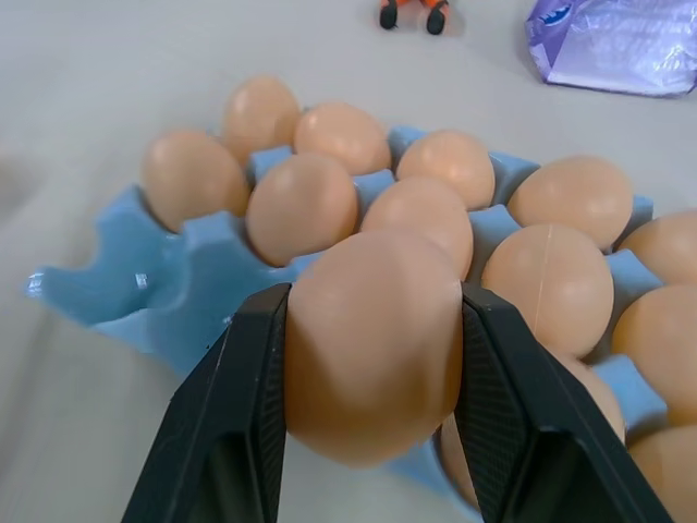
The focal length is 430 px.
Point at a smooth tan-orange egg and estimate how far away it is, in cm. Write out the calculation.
Pixel: (194, 179)
Opposite edges: (144, 189), (238, 165)
Size in the image = √((238 − 144)² + (189 − 165)²) = 97 px
Real size ≈ 4.0 cm
Distance from the camera = focal length × real size ÷ size in the image = 430 × 4.0 ÷ 97 = 17.7 cm
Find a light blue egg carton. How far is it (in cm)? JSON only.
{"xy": [160, 291], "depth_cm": 17.2}
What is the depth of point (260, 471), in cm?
6.1
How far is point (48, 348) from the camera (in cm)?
16.7
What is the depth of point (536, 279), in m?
0.146
